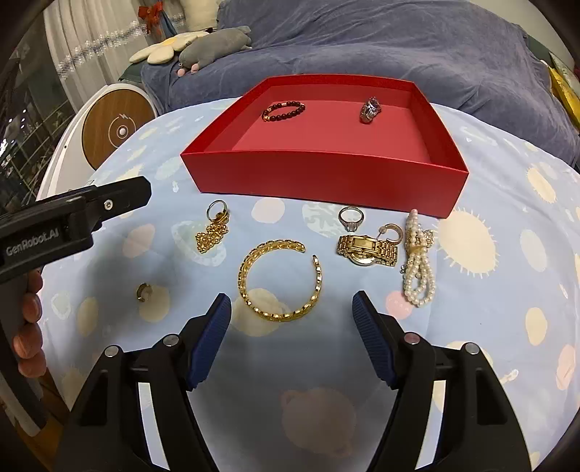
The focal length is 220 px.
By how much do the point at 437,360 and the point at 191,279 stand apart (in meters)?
0.166

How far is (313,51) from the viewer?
67.6 centimetres

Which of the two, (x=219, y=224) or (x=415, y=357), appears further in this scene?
(x=219, y=224)

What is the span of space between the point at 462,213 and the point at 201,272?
0.228m

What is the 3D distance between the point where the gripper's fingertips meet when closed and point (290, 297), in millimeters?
12

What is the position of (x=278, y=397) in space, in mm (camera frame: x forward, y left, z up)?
(104, 7, -92)

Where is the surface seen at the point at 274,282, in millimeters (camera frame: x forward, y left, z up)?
(149, 11, -32)

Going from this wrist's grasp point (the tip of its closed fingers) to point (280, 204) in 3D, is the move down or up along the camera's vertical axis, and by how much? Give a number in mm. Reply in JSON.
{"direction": "up", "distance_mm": 64}

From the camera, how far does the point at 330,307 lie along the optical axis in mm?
133

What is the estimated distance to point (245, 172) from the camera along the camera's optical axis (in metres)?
0.180

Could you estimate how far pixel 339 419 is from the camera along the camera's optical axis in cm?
9.1

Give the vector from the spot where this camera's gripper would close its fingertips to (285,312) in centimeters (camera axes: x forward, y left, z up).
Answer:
(0.6, 0.4, -1.2)

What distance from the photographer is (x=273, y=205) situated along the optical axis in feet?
0.630

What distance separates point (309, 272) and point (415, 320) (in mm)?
79

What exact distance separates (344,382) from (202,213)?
18.3 centimetres

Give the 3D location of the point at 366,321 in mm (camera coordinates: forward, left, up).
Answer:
(93, -35, -39)

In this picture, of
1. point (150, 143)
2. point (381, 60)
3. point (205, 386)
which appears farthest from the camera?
point (381, 60)

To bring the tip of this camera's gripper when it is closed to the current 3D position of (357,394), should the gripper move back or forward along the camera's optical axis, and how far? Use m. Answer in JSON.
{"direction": "back", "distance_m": 0.031}

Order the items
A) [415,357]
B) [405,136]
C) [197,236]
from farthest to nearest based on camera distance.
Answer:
[405,136] → [197,236] → [415,357]

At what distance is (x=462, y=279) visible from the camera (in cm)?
12.4

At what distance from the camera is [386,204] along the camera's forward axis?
6.52 inches

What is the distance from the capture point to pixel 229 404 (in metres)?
0.103

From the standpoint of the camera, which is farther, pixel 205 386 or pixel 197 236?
pixel 197 236

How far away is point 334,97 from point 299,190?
9.25 inches

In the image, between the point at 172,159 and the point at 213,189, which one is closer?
the point at 213,189

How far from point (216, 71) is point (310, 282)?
102.8 centimetres

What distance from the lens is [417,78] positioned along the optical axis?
52.2 centimetres
